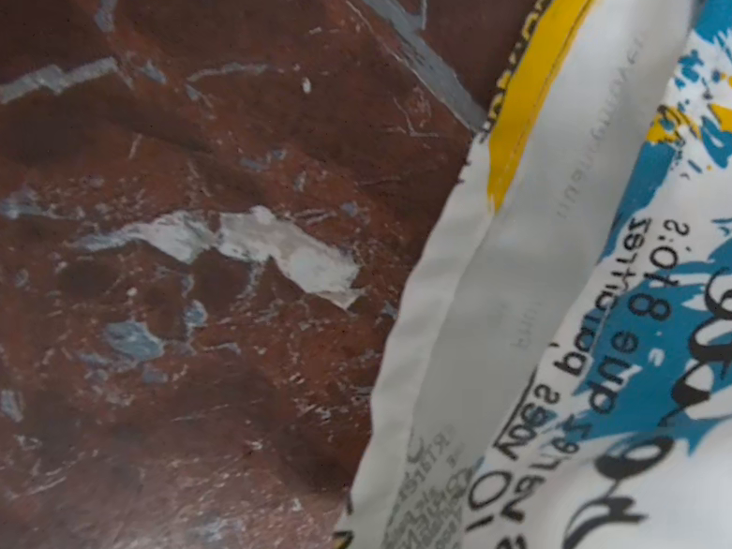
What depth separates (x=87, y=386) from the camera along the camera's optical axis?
0.161m

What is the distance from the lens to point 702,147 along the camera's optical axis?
15.4cm

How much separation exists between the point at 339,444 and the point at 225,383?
0.094ft

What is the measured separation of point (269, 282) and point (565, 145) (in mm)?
78

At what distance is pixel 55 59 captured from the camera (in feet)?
0.531

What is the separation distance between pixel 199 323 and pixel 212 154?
0.116 ft

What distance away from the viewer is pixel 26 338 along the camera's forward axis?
0.530ft

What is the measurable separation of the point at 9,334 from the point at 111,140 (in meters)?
0.043

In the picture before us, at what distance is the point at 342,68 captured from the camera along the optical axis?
0.531ft

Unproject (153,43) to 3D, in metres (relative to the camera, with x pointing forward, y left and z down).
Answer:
(0.162, 0.041, -0.045)

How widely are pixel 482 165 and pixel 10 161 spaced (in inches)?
3.81

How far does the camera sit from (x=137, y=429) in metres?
0.161

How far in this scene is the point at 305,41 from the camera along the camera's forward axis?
6.38 inches

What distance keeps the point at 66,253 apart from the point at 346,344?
59mm

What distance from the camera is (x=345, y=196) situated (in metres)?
0.162

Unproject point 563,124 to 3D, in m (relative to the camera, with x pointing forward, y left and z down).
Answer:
(0.158, -0.050, -0.036)

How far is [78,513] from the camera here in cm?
16.1

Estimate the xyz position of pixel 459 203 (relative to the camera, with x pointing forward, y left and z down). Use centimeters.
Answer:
(16.0, -2.4, -1.6)
